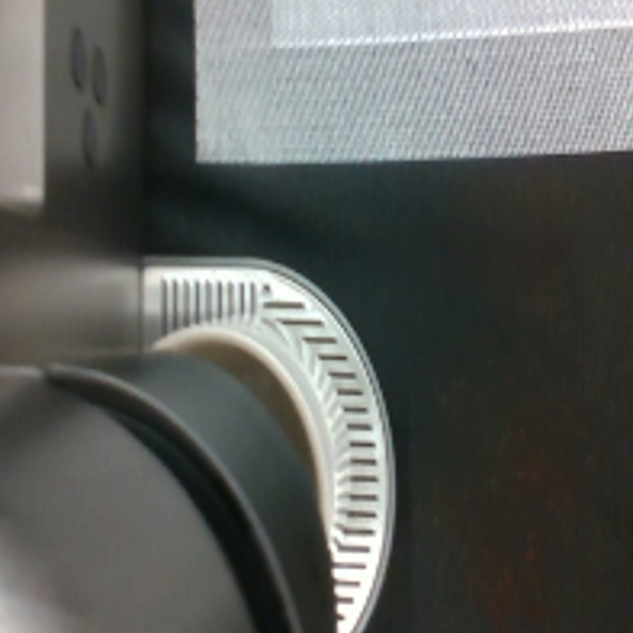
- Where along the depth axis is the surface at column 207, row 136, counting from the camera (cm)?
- It's 42.0 cm away.
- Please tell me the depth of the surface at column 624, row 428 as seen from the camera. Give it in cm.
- Roughly 40.4 cm from the viewpoint.
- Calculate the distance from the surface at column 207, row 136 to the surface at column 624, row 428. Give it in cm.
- That's roughly 23.9 cm.
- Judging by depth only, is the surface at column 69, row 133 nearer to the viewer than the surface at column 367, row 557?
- yes
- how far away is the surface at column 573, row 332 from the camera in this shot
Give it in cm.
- Approximately 40.6 cm.
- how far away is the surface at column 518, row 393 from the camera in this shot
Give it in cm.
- I'd estimate 40.8 cm.
